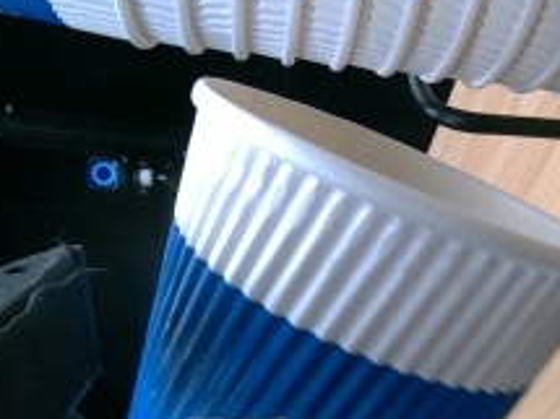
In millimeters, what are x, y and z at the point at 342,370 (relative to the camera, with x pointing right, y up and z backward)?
(7, -18, -63)

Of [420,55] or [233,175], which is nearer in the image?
[233,175]

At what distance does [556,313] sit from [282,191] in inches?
1.36

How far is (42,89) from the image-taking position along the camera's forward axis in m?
1.46

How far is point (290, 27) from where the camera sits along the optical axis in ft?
0.52

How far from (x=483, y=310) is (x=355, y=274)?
0.048ft

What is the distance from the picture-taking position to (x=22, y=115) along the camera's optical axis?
1484 millimetres

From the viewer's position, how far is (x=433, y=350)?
2.41 inches

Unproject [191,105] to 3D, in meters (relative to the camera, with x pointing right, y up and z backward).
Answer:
(-0.220, 0.262, -1.465)

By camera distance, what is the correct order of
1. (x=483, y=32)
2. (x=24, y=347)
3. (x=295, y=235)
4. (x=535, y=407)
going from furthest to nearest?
1. (x=535, y=407)
2. (x=483, y=32)
3. (x=24, y=347)
4. (x=295, y=235)

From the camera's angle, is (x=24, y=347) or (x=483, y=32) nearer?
(x=24, y=347)

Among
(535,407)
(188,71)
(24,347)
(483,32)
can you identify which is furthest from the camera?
(188,71)

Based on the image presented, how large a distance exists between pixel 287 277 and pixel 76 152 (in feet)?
4.98

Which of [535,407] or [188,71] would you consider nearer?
[535,407]

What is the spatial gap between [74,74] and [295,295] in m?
1.49

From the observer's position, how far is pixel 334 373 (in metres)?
0.06

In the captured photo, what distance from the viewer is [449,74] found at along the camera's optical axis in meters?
0.18

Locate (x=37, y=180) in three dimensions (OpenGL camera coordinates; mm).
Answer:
(-605, 70, -1478)

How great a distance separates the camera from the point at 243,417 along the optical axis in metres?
0.07

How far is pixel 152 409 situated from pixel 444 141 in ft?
1.78

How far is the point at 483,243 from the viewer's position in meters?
0.06

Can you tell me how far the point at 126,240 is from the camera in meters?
1.42
